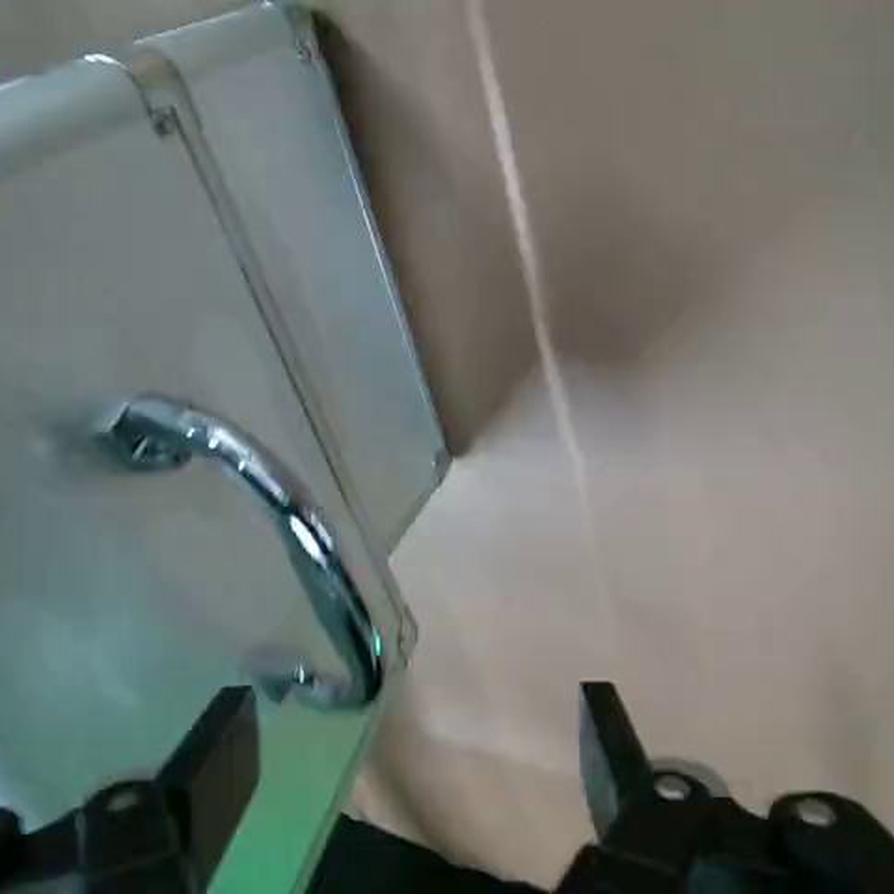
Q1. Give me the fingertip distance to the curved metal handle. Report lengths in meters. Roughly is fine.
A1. Approx. 0.09 meters

